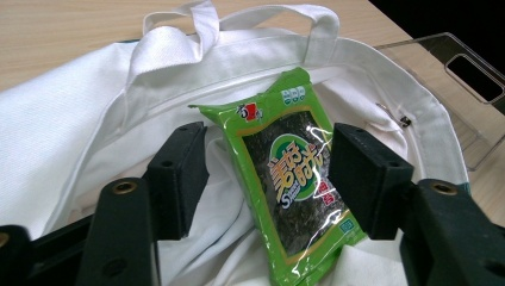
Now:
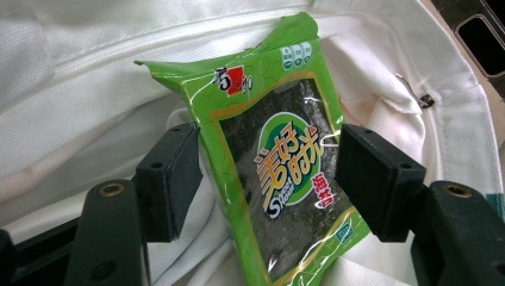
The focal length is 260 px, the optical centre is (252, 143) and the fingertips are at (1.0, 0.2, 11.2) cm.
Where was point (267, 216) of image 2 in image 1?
[280, 206]
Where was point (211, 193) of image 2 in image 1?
[240, 194]
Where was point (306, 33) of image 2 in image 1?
[301, 81]
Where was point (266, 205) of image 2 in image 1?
[278, 198]
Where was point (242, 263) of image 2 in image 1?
[265, 245]
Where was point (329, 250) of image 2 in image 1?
[334, 238]
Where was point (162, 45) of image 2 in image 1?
[204, 96]
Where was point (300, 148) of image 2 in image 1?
[303, 160]
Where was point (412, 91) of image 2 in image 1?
[392, 115]
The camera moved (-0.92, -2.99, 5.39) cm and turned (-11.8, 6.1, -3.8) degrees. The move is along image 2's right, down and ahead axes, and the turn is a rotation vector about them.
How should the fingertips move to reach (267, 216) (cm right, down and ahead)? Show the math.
Same point in image 1: (280, 206)
Lens distortion: small
Without the rotation = (280, 206) rotated by (11.8, -6.1, 3.8) degrees = (249, 152)
Disparity in y = 152 - 216 = -64 px
Pixels from centre = 152 - 143 = 9 px
Depth = (focal length × move down - pixels from centre × move ahead) / disparity = (260 × (-2.99) - 9 × 5.39) / (-64) = (-777.4 - 48.51) / (-64) = -825.91 / (-64) = 12.9 cm
Right of the camera = (x - centre x) × depth / focal length = (267 - 252) × 12.9 / 260 = 0.7 cm
Down from the camera = (y - centre y) × depth / focal length = (216 - 143) × 12.9 / 260 = 3.6 cm
Offset = (right, down, depth) - fingertips = (0.7, 3.6, 12.9) - (1.0, 0.2, 11.2) = (-0.3, 3.4, 1.7) cm
Between the fingers? no
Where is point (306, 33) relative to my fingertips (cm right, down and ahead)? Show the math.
Same point in image 1: (301, 81)
Lens distortion: small
Without the rotation = (301, 81) rotated by (11.8, -6.1, 3.8) degrees = (281, 25)
Disparity in x = 281 - 306 = -25 px
Pixels from centre = 281 - 252 = 29 px
Depth = (focal length × move right - pixels from centre × move ahead) / disparity = (260 × (-0.92) - 29 × 5.39) / (-25) = (-239.2 - 156.31) / (-25) = -395.51 / (-25) = 15.8 cm
Right of the camera = (x - centre x) × depth / focal length = (306 - 252) × 15.8 / 260 = 3.3 cm
Down from the camera = (y - centre y) × depth / focal length = (33 - 143) × 15.8 / 260 = -6.7 cm
Offset = (right, down, depth) - fingertips = (3.3, -6.7, 15.8) - (1.0, 0.2, 11.2) = (2.3, -6.9, 4.6) cm
Between the fingers? no
